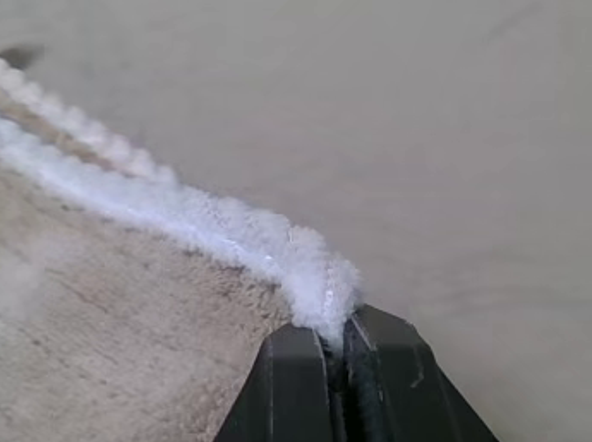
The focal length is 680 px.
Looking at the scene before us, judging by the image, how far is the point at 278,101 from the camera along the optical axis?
7.59 inches

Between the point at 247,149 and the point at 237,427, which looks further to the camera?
the point at 247,149

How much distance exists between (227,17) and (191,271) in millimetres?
136

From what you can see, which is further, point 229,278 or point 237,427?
point 229,278

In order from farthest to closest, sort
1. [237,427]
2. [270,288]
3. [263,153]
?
[263,153]
[270,288]
[237,427]

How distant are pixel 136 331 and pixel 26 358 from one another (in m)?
0.018

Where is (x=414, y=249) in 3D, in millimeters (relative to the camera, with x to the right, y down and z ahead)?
(26, 6, 148)

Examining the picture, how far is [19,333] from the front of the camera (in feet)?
0.357

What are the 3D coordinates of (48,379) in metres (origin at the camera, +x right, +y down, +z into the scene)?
(-0.038, 0.025, 0.102)

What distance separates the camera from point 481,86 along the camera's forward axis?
0.649 feet

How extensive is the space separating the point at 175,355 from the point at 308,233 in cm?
2.9

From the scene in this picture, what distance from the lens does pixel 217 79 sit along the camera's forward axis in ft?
0.658

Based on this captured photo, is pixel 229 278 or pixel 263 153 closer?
pixel 229 278

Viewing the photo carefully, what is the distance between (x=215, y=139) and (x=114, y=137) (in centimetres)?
3.1

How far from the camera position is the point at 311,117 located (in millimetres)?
187

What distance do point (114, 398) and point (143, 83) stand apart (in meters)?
0.120

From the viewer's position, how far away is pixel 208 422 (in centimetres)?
9.3

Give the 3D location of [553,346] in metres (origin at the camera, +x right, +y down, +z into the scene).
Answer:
(0.052, 0.025, 0.136)

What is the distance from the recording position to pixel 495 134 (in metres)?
0.183

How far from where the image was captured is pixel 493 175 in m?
0.171

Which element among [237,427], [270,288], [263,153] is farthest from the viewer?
[263,153]

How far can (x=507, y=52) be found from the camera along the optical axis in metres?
0.209

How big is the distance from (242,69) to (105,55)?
0.043 m
